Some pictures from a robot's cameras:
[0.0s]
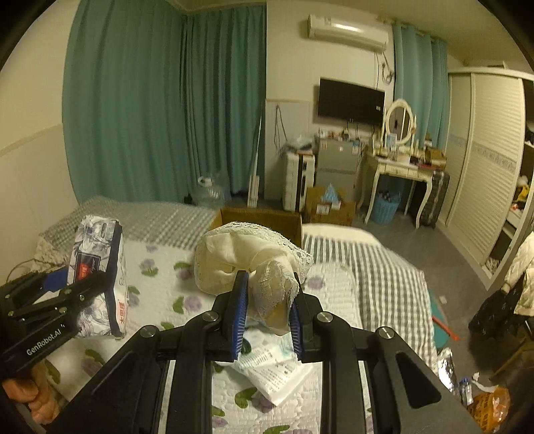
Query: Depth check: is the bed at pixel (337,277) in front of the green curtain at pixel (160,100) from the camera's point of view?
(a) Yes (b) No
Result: a
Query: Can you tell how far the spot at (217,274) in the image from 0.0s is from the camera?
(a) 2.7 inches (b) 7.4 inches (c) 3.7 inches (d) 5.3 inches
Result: d
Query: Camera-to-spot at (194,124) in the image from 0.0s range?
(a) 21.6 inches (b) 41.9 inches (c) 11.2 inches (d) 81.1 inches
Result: d
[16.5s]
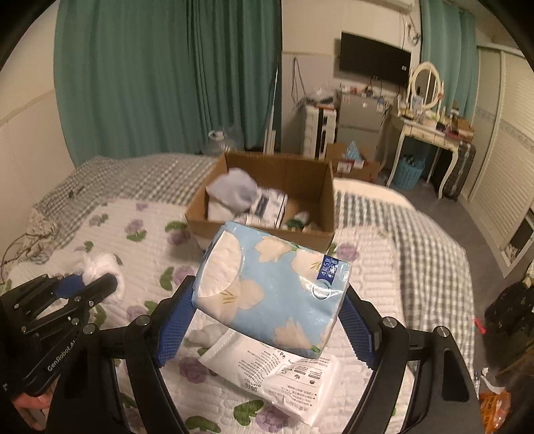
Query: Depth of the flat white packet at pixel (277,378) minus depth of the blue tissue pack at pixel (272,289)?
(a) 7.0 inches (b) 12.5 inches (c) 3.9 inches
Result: c
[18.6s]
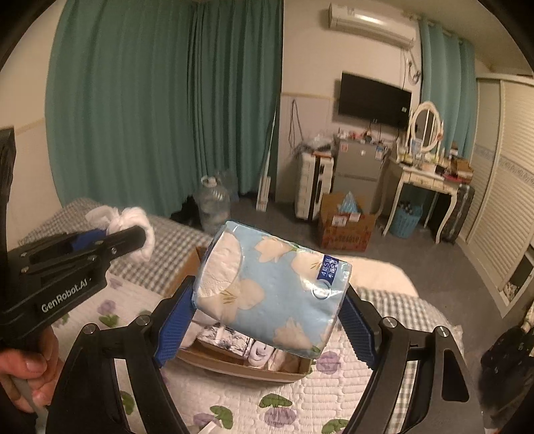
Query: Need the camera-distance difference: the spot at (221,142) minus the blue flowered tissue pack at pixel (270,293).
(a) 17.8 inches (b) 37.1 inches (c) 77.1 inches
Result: c
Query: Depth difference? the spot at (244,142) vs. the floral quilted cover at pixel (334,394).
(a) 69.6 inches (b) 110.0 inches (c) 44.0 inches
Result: a
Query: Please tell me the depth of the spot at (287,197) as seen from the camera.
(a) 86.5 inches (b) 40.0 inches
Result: a
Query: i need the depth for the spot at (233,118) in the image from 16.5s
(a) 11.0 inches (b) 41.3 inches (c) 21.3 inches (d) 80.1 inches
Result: d
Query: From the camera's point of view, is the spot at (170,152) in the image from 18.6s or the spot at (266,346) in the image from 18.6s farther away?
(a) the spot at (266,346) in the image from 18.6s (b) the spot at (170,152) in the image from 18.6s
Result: b
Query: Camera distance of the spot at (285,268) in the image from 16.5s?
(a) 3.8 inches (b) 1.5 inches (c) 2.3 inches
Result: a
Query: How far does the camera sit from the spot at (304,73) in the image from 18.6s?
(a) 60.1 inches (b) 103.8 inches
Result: a
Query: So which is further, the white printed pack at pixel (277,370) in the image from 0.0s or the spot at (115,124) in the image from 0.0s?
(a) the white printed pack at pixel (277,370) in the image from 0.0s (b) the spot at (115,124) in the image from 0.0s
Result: b
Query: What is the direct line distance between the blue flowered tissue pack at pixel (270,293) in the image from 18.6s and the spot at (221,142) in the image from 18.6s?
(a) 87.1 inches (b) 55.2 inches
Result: a
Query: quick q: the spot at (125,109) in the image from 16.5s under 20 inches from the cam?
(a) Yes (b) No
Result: b
